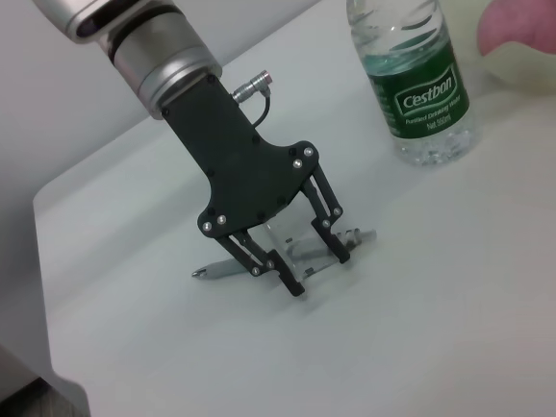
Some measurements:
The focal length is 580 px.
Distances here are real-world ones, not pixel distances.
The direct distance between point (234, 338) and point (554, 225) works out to 0.21 m.
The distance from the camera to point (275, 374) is 0.35 m.
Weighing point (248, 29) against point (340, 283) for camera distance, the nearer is point (340, 283).
